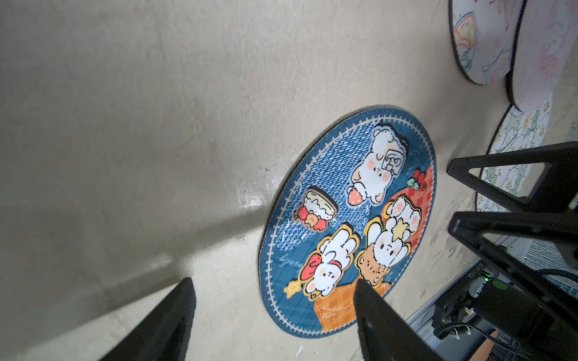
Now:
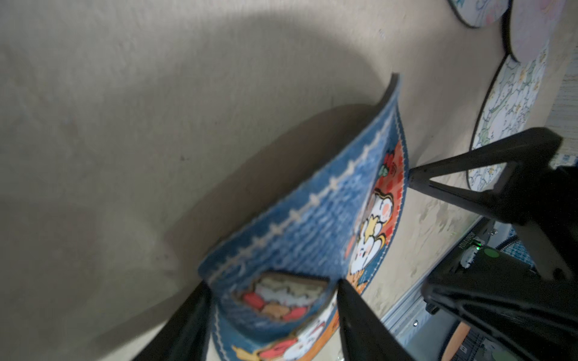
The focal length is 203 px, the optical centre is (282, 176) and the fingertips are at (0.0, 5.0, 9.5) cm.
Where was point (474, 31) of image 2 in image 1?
[481, 87]
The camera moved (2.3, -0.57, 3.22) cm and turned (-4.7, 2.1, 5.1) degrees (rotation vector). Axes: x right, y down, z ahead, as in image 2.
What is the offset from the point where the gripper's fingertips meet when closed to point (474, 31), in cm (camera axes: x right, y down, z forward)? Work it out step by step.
Same point in image 1: (481, 87)
Lens distortion: small
With the camera's turn undone = (481, 87) rotated by (4.7, -2.1, -5.1) degrees = (466, 52)
Shift in y = 52 − 31 = 21 px
Pixels from centre = 52 − 176 = -124 px
Depth = (focal length × move down − pixels from centre × move ahead) ÷ shift = (203 × (-0.57) − (-124) × 3.22) ÷ 21 = (-115.71 − (-399.28)) ÷ 21 = 283.57 ÷ 21 = 13.5 cm
Right of the camera ≈ 12.9 cm
Down from the camera ≈ -9.1 cm
Offset = (right, down, depth) − fingertips = (12.9, -9.1, 13.5) − (0.0, 5.0, 9.5) = (12.9, -14.1, 4.0) cm
Would the fingertips close on that exact spot? no
